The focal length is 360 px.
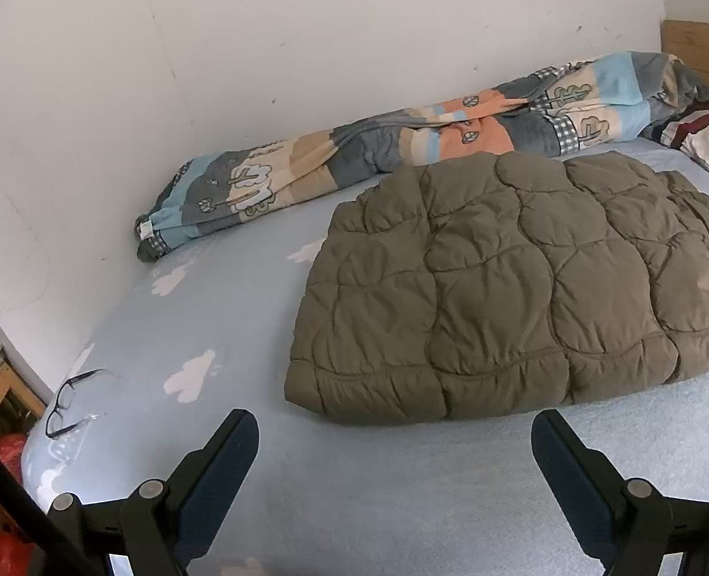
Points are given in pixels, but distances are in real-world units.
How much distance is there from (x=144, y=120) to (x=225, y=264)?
0.77 metres

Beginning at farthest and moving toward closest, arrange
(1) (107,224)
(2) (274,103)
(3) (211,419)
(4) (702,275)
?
(2) (274,103)
(1) (107,224)
(3) (211,419)
(4) (702,275)

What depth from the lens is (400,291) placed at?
309mm

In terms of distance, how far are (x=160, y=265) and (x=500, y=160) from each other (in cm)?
88.5

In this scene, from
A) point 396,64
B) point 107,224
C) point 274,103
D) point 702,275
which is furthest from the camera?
point 274,103

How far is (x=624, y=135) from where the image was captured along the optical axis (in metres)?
0.65

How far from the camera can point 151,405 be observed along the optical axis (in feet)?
1.43

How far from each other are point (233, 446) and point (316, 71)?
131.8cm

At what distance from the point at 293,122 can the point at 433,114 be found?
618 millimetres

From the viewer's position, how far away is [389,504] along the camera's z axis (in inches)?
9.62

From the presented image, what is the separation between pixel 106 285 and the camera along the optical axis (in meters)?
0.80

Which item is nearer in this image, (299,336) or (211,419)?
(299,336)

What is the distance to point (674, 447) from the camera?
0.18 metres

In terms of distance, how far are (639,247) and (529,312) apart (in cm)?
13.7

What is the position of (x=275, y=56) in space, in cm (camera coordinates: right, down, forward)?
(-30.9, -84.4, 109.1)

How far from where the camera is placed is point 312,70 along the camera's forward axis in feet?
3.66

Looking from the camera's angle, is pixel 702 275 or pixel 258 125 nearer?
pixel 702 275

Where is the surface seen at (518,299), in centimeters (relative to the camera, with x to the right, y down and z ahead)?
(12.3, 0.8, 25.0)

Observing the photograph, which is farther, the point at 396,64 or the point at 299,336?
the point at 396,64

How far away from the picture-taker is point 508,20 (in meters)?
0.90

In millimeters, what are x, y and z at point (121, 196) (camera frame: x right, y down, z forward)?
(-710, -285, 890)

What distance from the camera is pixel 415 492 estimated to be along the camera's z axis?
0.808 feet

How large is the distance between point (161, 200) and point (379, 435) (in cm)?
100.1
